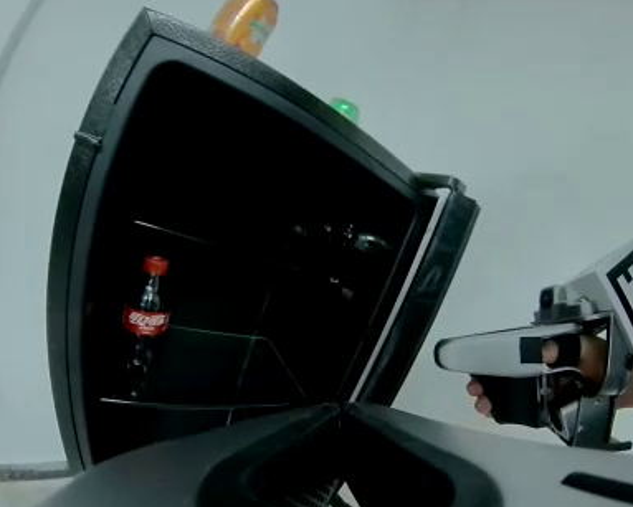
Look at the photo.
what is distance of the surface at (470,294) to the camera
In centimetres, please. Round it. about 50 centimetres
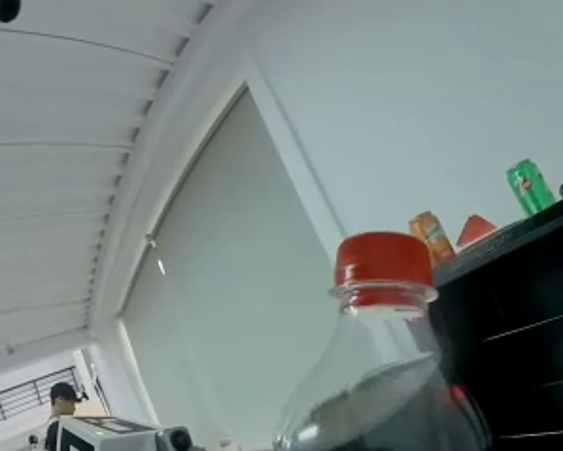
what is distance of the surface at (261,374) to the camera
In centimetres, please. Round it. about 149 centimetres
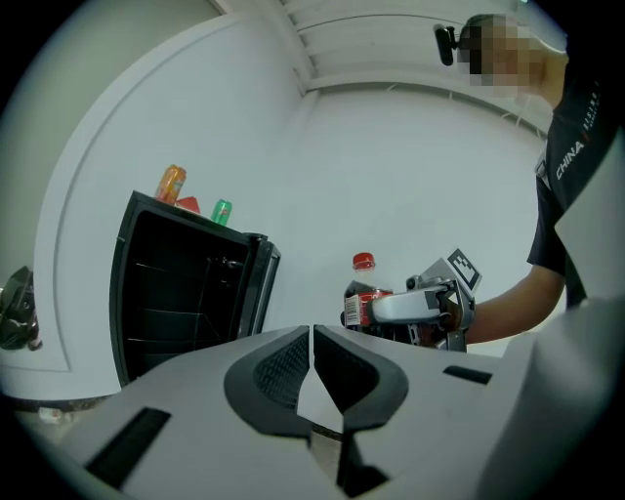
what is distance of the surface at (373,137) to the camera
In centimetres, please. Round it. about 70 centimetres
